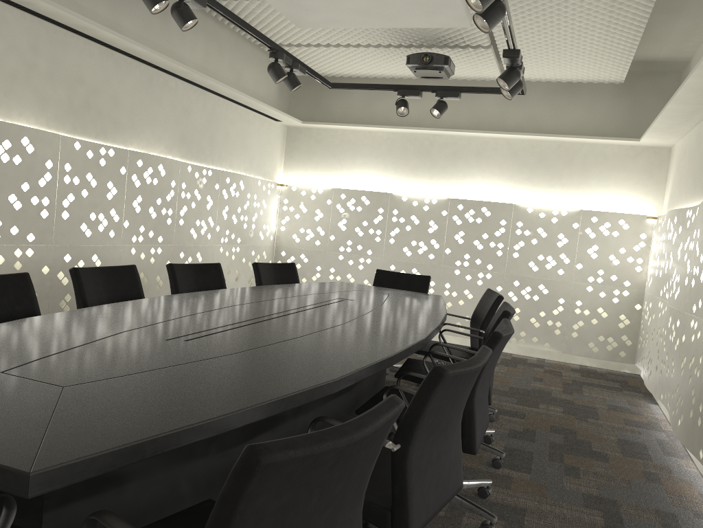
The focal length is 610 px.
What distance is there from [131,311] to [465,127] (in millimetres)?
4334

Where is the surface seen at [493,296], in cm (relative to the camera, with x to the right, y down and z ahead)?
(86, 20, 370)

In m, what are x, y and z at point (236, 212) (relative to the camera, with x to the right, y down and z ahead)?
(-1.06, -0.47, 5.59)

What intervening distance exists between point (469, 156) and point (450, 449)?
179 inches

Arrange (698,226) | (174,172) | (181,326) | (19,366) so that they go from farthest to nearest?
(174,172), (698,226), (181,326), (19,366)

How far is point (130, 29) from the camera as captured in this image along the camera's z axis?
4.08m

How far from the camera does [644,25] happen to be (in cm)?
380

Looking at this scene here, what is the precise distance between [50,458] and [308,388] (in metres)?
0.67

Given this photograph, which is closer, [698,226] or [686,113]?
[698,226]

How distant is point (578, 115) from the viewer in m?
5.56

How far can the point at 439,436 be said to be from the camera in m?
1.61

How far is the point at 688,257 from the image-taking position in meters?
3.70

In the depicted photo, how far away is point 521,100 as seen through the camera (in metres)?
5.71

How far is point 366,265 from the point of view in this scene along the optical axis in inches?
241

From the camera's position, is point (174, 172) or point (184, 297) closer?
point (184, 297)

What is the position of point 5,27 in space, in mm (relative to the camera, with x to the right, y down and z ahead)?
(-1823, -1244, 3211)

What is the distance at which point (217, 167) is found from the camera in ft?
17.4

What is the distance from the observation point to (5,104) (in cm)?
327

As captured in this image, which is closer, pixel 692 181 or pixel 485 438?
pixel 485 438

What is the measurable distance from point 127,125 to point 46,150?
0.79m

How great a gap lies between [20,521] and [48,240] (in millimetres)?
2607

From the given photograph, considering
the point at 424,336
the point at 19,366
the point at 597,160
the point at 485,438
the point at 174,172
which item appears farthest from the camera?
the point at 597,160

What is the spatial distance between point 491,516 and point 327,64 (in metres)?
4.43
